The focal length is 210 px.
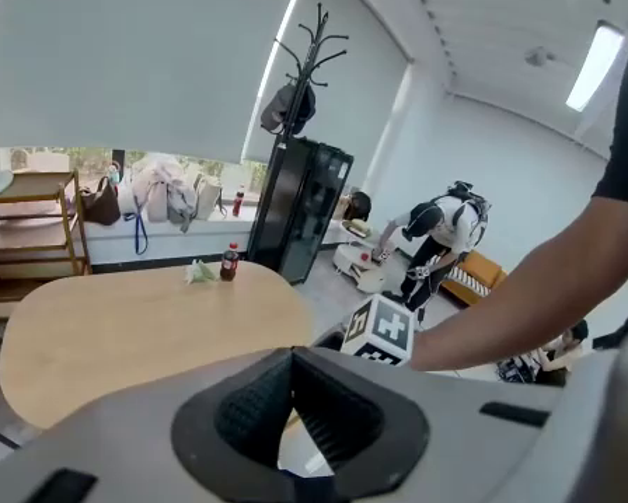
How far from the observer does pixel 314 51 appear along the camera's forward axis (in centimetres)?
82.8

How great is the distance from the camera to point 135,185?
0.931 meters

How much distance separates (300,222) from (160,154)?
102.1 cm

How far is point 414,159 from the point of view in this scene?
2.804 meters

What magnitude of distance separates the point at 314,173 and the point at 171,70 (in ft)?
3.403

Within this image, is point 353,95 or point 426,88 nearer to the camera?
point 353,95

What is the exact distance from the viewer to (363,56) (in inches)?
61.10

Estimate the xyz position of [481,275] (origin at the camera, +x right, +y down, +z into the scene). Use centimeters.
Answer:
(218.7, 32.7, 245.1)

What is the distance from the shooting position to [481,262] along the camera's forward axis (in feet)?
8.135

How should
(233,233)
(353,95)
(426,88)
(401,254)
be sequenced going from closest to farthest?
(233,233), (353,95), (426,88), (401,254)

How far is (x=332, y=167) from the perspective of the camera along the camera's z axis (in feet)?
4.154

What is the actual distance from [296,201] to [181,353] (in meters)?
1.006

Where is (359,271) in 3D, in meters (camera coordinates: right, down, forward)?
(0.434, 0.188, 2.021)

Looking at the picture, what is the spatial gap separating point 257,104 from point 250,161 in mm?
434

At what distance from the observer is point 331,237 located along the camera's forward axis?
2.411 metres

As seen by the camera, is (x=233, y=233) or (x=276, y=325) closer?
(x=276, y=325)

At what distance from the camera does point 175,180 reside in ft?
3.401

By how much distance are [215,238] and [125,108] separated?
1.007m

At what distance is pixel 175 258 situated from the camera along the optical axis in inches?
49.42

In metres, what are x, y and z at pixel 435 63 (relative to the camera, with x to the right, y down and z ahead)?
(1.636, -2.345, 1.994)

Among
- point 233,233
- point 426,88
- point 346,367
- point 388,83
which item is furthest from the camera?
point 426,88

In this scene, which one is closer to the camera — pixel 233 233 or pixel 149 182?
pixel 149 182

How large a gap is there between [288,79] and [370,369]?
1.793 metres
